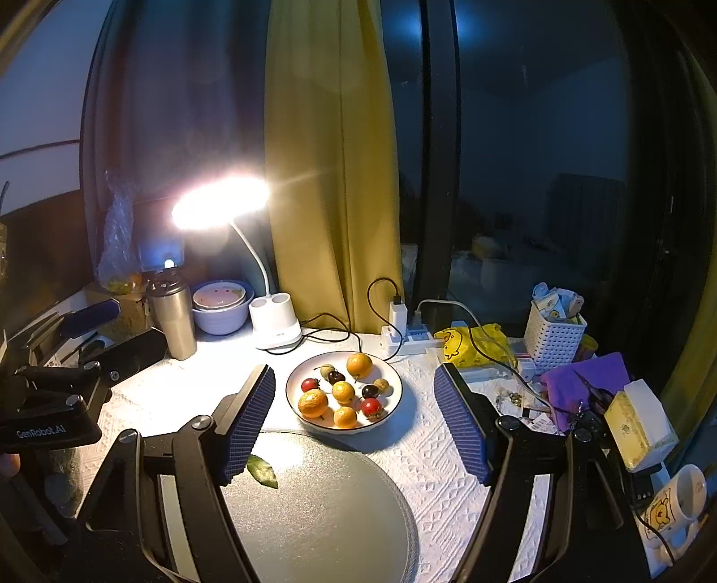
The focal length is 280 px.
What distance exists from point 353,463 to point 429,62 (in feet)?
2.300

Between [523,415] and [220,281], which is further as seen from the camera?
[220,281]

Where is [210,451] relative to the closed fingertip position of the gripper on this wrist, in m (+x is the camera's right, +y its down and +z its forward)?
(-0.043, 0.010, -0.067)

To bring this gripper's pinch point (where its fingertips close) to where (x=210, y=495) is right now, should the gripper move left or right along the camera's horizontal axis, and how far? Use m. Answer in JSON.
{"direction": "left", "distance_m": 0.034}

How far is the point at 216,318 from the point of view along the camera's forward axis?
20.01 inches

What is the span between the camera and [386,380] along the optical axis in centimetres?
44.4

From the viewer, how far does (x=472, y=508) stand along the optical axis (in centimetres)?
22.6

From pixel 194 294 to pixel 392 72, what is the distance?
2.083ft

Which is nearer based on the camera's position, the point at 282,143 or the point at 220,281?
the point at 282,143

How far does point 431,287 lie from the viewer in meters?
0.586

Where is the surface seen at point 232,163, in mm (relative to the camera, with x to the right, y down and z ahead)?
(-256, -270, 492)

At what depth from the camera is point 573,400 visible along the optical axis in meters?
0.308

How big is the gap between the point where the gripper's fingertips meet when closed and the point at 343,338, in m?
0.453

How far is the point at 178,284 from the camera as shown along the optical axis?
41.8 cm

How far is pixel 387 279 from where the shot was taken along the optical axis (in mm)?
527

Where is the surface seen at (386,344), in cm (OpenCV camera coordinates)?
(6.0, 9.9, 52.1)

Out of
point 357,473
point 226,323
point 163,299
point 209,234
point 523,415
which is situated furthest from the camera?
point 209,234

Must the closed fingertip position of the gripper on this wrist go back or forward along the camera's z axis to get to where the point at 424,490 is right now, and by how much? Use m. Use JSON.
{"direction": "forward", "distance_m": 0.133}

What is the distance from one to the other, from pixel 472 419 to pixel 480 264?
0.561 metres

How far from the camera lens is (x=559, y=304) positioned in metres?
0.402

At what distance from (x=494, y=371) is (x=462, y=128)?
47.2cm

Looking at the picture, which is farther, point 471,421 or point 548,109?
point 548,109

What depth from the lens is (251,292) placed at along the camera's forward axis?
22.87 inches

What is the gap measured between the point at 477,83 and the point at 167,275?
721 mm

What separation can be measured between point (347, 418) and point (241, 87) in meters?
0.630

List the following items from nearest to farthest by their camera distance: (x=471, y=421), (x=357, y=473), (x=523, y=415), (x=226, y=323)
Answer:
(x=471, y=421)
(x=357, y=473)
(x=523, y=415)
(x=226, y=323)

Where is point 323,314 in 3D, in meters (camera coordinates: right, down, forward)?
(-0.071, 0.047, 0.610)
